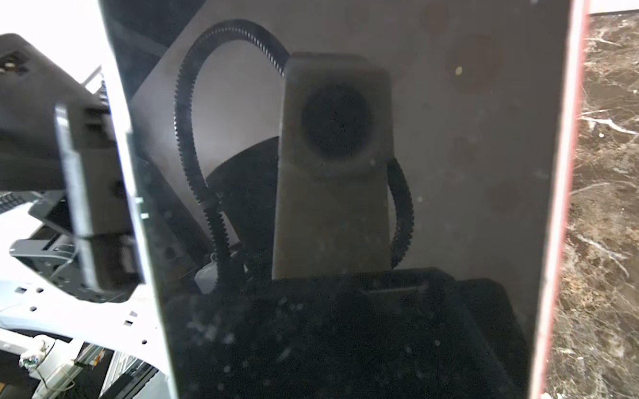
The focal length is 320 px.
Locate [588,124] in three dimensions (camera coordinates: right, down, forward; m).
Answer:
(0.349, -0.092, 0.375)

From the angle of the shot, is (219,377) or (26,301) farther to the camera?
(26,301)

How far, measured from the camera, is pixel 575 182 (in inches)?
13.45

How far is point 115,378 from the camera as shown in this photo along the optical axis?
2.991 ft

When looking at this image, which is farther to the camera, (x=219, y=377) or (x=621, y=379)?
(x=621, y=379)

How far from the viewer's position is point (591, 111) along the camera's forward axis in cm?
38.4

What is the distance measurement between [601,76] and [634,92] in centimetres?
6.2

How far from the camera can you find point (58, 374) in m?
1.141

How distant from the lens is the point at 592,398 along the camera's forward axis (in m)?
0.225

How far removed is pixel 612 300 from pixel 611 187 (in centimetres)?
12.6

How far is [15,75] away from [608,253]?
441 millimetres

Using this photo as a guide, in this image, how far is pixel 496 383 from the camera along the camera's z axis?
55 millimetres

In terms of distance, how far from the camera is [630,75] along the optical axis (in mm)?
375

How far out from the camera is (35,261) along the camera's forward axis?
0.746ft

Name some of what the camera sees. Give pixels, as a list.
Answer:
- screen [356,174]

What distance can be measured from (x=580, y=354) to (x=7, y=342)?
54.0cm

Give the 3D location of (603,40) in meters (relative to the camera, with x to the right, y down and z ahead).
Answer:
(0.436, -0.230, 0.445)

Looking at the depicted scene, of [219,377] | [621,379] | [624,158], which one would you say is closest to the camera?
[219,377]
